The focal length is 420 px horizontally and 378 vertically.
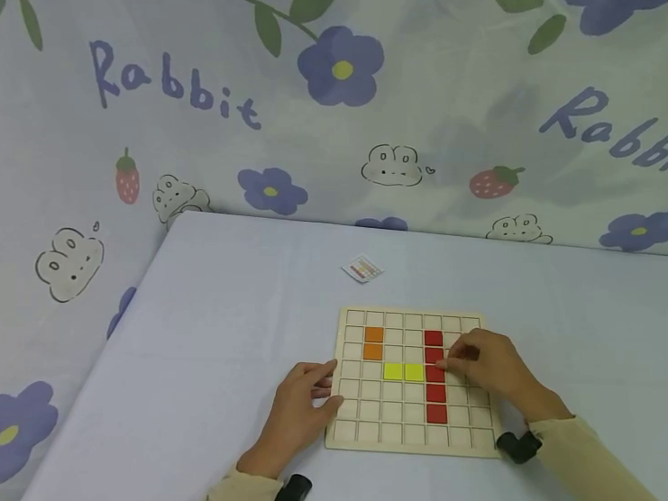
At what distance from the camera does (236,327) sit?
614mm

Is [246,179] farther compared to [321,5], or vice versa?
[246,179]

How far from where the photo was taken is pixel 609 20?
0.402 metres

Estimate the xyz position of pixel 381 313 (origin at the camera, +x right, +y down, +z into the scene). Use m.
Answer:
(0.073, 0.106, 0.630)

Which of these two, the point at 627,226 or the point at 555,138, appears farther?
the point at 627,226

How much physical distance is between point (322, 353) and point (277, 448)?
16.4 cm

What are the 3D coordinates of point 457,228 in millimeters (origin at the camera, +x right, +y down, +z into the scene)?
(218, -44, 725)

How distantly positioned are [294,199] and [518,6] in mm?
436

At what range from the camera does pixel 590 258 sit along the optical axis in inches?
26.90

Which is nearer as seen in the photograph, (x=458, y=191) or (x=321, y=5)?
(x=321, y=5)

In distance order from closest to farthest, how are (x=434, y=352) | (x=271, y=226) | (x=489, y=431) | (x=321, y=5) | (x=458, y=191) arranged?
(x=321, y=5)
(x=489, y=431)
(x=434, y=352)
(x=458, y=191)
(x=271, y=226)

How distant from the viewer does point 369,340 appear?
59.8 cm

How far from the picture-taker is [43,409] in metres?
0.528

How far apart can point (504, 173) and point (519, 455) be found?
41.6 cm

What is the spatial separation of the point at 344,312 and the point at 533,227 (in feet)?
1.194

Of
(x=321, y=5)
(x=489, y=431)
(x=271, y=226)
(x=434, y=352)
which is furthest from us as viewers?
(x=271, y=226)

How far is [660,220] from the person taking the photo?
24.94 inches

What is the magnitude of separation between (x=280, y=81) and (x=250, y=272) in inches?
12.49

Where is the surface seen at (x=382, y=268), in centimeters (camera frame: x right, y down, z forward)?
(8.1, 3.3, 68.7)

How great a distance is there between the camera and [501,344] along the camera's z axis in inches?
20.26

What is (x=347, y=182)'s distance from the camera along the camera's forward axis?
2.195 feet

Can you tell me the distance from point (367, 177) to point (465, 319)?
0.285 meters

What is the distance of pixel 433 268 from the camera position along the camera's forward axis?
0.684 metres
